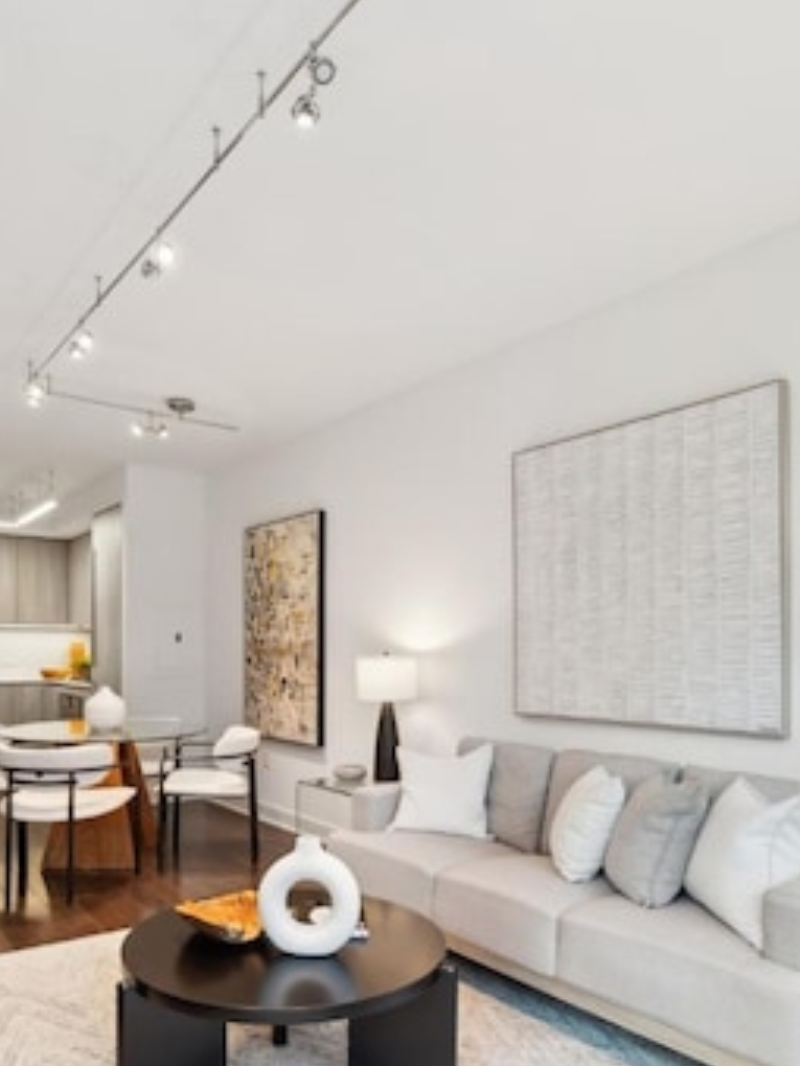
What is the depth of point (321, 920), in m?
2.29
